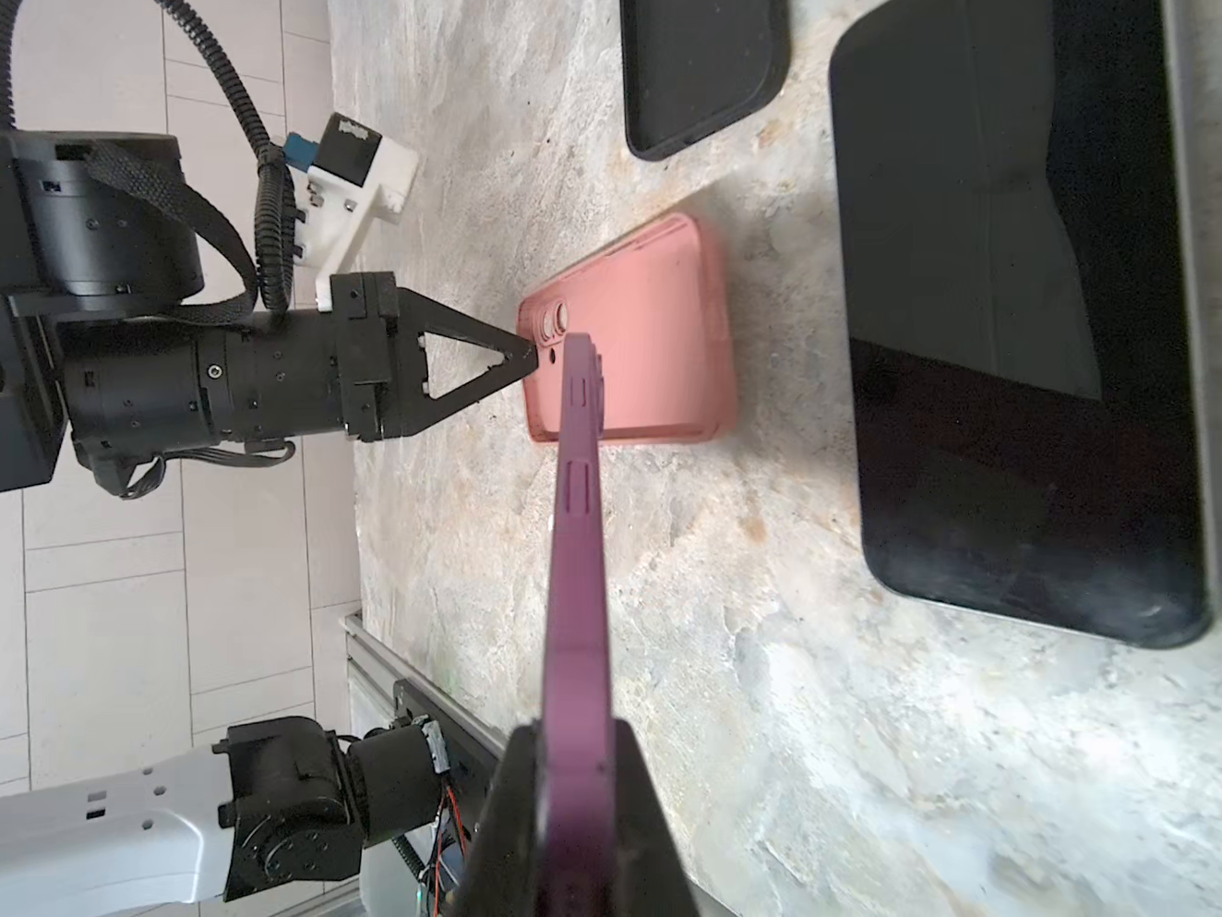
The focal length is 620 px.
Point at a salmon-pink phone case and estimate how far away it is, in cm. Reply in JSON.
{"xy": [640, 295], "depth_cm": 25.0}
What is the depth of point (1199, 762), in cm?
12.4
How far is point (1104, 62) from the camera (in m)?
0.13
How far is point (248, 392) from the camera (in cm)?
27.9
